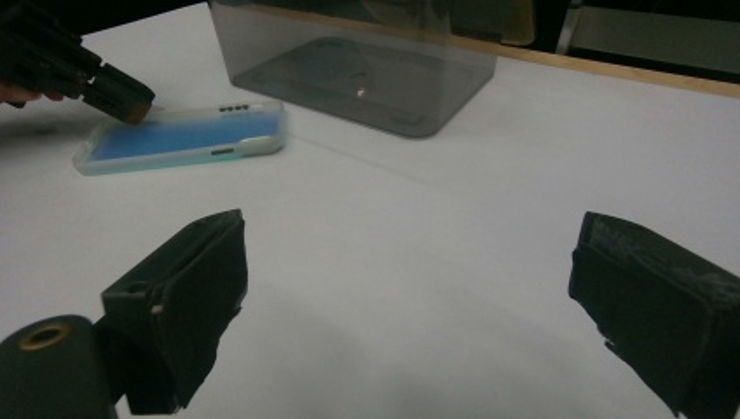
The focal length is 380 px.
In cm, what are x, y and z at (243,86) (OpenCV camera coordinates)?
(-12.1, -12.0, 36.7)

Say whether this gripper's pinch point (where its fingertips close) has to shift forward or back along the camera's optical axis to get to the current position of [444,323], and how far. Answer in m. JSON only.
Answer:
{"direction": "forward", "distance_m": 0.063}

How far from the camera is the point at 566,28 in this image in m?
1.424

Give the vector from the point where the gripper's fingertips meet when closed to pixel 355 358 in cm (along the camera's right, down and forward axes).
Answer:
(-1.5, 5.6, 5.2)

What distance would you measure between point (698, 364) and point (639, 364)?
0.012 meters

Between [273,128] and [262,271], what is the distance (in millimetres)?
144

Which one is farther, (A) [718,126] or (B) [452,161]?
(A) [718,126]

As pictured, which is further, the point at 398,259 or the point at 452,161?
the point at 452,161

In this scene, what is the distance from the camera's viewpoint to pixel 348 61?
0.280 m

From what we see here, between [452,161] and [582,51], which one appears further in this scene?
[582,51]

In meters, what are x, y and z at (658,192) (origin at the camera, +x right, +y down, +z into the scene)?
(0.185, -0.011, 0.240)

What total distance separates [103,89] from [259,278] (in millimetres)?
203

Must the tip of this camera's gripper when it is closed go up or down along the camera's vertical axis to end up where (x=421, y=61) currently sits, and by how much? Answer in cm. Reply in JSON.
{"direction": "up", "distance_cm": 10.6}

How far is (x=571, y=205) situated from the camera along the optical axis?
0.233 m

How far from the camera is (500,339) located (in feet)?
0.554

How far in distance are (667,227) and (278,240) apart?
0.736 ft

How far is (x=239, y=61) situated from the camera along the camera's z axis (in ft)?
1.148

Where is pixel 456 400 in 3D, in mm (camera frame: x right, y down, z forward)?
(35, 76, 150)

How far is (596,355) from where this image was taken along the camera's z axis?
16.2 cm

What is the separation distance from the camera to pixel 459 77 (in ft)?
0.949

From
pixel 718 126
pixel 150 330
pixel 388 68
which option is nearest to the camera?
pixel 150 330

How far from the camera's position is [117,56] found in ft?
1.445

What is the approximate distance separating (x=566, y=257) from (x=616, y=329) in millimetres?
138

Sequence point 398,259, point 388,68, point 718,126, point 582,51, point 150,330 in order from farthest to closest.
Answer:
point 582,51 → point 718,126 → point 388,68 → point 398,259 → point 150,330

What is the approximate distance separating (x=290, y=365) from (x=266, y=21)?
26.5 cm

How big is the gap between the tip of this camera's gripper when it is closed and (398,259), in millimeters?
95

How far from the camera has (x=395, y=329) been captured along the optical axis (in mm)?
174
